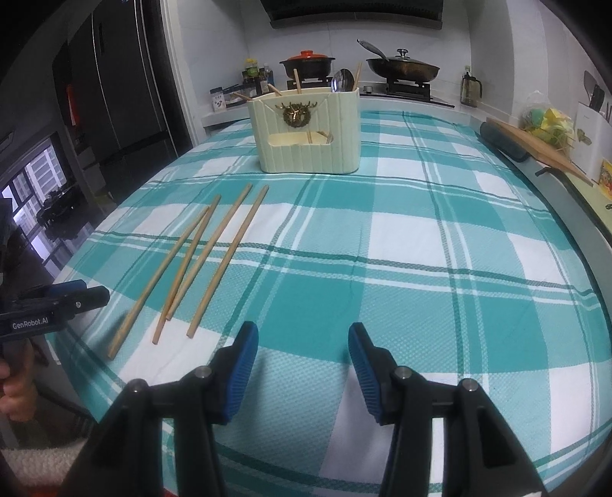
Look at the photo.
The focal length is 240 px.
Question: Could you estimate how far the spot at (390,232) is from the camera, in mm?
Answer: 226 mm

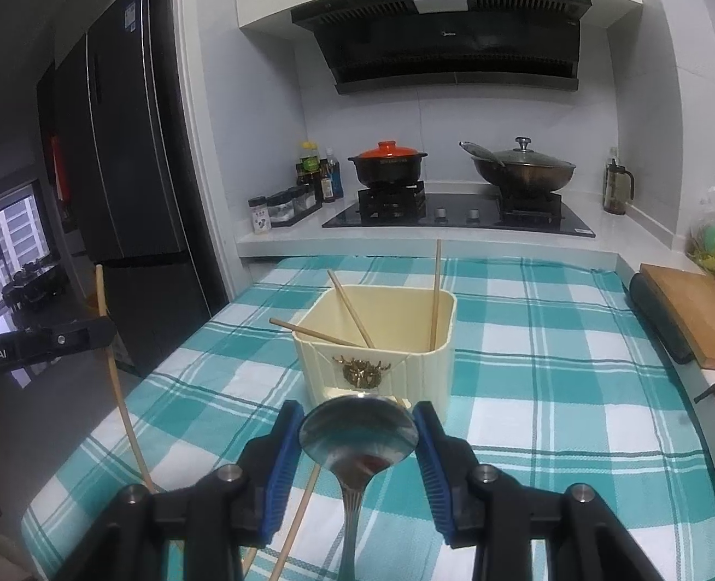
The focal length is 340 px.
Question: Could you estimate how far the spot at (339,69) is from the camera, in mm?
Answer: 1030 mm

